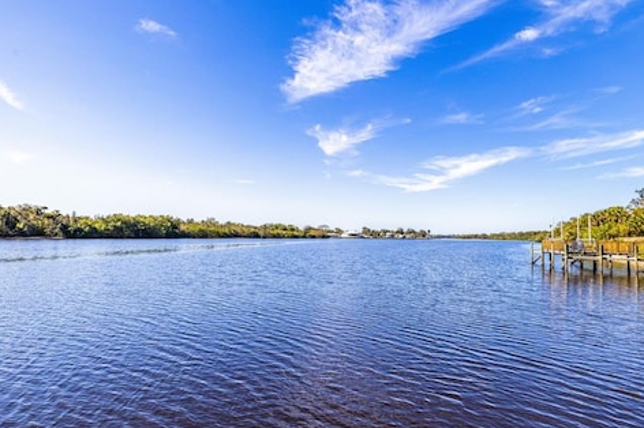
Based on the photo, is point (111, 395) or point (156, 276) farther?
point (156, 276)

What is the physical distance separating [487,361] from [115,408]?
12272mm

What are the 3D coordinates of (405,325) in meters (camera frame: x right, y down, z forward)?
(4.55, 5.93, 20.68)

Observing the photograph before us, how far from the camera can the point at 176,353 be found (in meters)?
16.3

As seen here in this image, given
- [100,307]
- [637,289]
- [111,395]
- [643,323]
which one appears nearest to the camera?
[111,395]

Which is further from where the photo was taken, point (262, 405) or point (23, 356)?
point (23, 356)

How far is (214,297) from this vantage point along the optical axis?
2910cm

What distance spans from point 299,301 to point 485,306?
12.6 metres

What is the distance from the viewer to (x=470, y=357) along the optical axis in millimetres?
15042

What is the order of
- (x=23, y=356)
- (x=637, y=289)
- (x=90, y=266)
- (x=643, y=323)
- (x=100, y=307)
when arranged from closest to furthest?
1. (x=23, y=356)
2. (x=643, y=323)
3. (x=100, y=307)
4. (x=637, y=289)
5. (x=90, y=266)

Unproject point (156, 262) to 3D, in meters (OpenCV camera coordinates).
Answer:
(-23.77, 7.16, 61.03)

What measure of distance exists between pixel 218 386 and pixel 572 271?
49777 millimetres

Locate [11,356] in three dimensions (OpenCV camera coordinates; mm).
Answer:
(-11465, 5357, 16233)

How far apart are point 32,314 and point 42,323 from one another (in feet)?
9.95

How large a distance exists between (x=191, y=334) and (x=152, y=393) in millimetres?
6737

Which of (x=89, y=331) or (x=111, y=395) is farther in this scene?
(x=89, y=331)

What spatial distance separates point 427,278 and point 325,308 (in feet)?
67.9

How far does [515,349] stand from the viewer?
1588 cm

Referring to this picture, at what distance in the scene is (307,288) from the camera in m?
34.1

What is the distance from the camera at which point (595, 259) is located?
4452 centimetres

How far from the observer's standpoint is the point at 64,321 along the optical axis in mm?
22186

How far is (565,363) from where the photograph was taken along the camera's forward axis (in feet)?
45.9

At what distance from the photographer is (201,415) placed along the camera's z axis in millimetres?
10808
